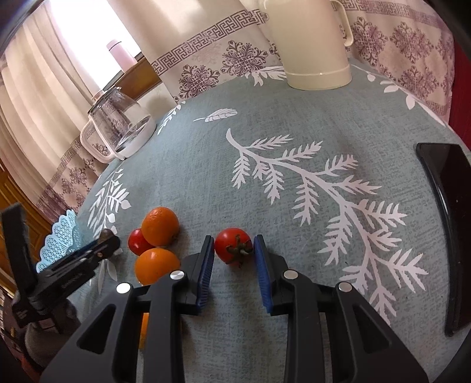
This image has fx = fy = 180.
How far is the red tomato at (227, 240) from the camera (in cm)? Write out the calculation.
Actual size ≈ 2.3 cm
Endpoints: (218, 233), (244, 255)
Apparent size = √((244 − 218)² + (255 − 233)²) = 34 px
Distance = focal length × actual size / apparent size = 180 × 2.3 / 34 = 12.2 cm
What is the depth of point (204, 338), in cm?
9.8
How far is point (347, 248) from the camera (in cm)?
9.7
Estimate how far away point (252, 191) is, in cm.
16.2
